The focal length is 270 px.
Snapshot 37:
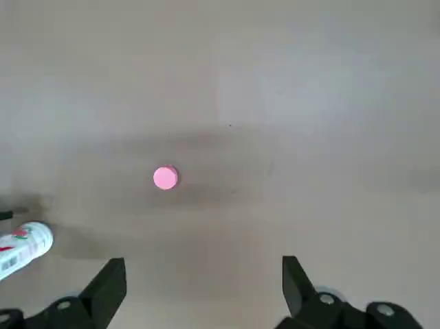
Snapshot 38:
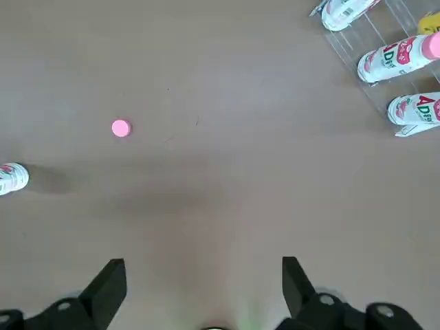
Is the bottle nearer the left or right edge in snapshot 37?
left

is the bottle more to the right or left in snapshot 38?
left

